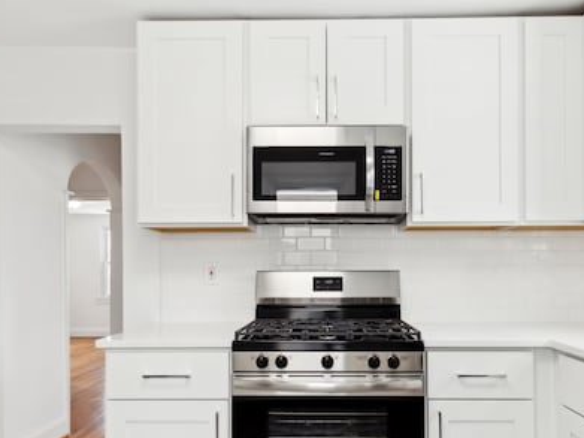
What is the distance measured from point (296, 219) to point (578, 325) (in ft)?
5.00

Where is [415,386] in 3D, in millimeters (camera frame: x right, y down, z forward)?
(486, 655, 2035)

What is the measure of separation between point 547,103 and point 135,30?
2.06m

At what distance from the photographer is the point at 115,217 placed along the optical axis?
581cm

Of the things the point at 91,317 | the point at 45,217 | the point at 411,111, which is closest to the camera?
the point at 411,111

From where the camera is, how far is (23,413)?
334 cm

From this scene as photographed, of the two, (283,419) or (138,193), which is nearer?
(283,419)

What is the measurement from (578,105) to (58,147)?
3261 mm

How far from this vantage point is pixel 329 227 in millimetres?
2820

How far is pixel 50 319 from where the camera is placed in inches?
147

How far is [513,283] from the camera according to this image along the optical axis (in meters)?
2.75

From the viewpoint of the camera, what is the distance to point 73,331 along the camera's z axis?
9224mm

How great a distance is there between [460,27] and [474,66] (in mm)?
189

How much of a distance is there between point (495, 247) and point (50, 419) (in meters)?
3.09

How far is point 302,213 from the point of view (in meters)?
2.46

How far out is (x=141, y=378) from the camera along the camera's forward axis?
2175 mm

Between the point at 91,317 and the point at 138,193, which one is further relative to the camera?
the point at 91,317

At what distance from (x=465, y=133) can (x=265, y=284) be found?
3.98 ft

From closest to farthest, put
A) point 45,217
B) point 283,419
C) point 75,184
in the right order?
point 283,419
point 45,217
point 75,184

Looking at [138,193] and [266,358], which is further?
[138,193]

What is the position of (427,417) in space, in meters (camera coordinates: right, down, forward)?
(0.54, 0.79, 2.07)

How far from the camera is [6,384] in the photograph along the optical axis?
3.19m

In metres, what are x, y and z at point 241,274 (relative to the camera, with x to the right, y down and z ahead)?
(-0.27, 0.30, 2.85)
